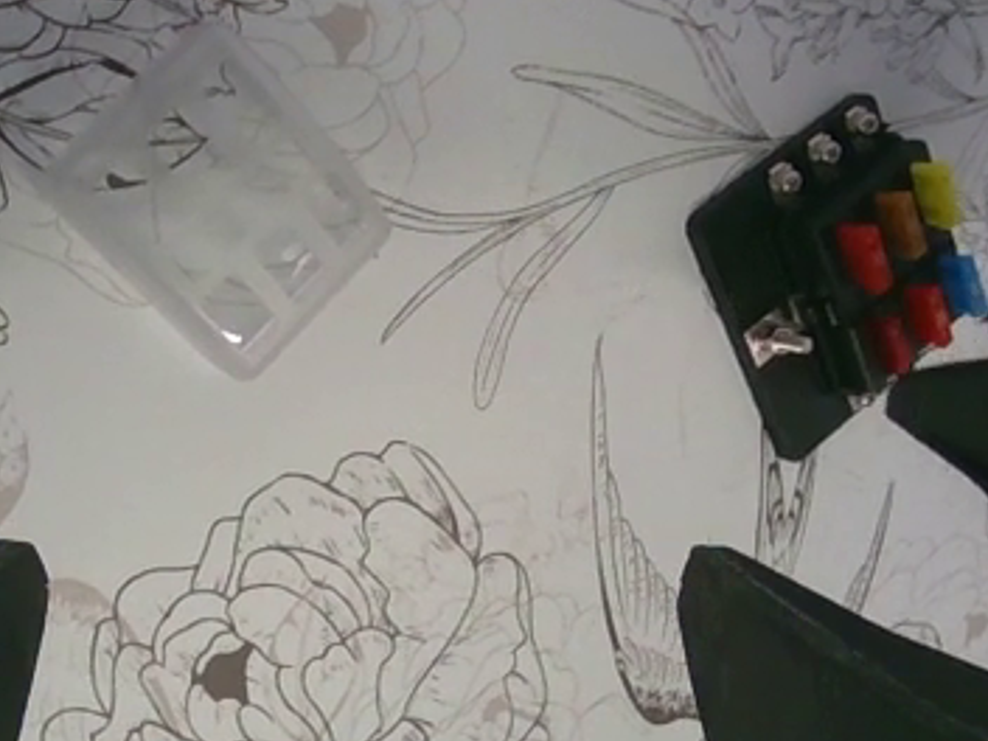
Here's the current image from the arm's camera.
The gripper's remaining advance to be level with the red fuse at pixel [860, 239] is 14.3 cm.
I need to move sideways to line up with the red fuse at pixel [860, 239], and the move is 13.6 cm to the right.
